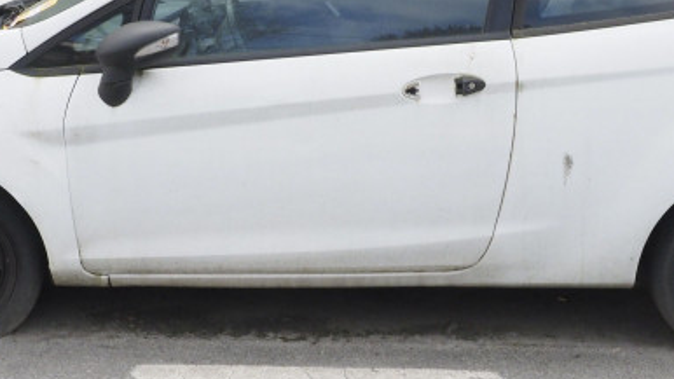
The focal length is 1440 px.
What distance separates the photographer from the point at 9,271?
4.87m

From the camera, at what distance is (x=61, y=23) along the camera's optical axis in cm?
474

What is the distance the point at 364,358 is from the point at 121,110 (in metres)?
1.17

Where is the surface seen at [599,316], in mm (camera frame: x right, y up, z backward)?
(969, -468, -5340)

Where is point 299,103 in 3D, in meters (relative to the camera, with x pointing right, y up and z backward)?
(-0.12, 0.28, -4.65)

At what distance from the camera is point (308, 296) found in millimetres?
5531

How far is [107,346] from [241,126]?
93 centimetres

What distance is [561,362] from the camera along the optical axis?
16.1ft

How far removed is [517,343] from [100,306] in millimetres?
1528

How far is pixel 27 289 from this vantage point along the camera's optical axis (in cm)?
488

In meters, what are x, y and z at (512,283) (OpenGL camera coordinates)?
(0.59, -0.32, -4.88)

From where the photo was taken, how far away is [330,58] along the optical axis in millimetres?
4670

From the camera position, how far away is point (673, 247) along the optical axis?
482cm

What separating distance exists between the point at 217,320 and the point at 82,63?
1111 millimetres

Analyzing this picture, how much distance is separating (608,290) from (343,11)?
5.54 ft

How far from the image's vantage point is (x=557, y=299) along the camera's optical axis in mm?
5529

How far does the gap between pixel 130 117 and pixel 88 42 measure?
0.30 m

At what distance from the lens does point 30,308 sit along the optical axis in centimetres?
489
